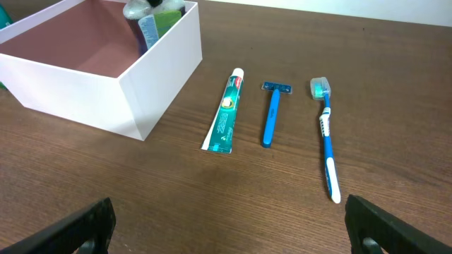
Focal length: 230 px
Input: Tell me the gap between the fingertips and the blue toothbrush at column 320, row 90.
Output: 11 inches
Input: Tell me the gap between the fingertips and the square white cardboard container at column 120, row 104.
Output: 7 inches
